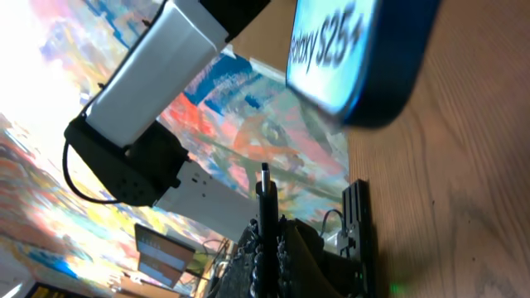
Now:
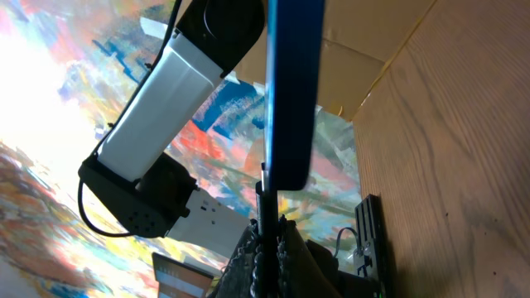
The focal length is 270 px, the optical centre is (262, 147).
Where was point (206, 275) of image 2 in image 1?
[188, 248]
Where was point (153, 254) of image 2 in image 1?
[136, 225]
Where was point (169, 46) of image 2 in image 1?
[171, 2]
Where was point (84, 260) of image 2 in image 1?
[64, 227]
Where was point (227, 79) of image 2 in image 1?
[224, 51]
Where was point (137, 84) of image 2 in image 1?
[127, 49]
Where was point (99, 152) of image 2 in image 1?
[88, 113]
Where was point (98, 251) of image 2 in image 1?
[79, 219]
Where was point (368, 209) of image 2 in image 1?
[356, 194]
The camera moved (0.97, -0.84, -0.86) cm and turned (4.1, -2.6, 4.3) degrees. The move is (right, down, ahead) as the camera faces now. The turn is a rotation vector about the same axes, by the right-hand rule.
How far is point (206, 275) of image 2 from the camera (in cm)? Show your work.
Match in image 1: (188, 248)
Lens distortion: small
With the camera's turn undone = (188, 248) rotated by (-4.1, 2.6, -4.3) degrees = (208, 274)
Disparity in x = 208 - 206 = 2 px, too small to triangulate
Depth by eye ~ 153.7 cm
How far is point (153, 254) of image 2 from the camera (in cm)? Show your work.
Match in image 1: (136, 225)
Lens distortion: small
With the camera's turn undone = (136, 225) rotated by (-4.1, 2.6, -4.3) degrees = (155, 254)
Disparity in x = 155 - 153 = 2 px, too small to triangulate
Depth by eye ~ 144.3 cm
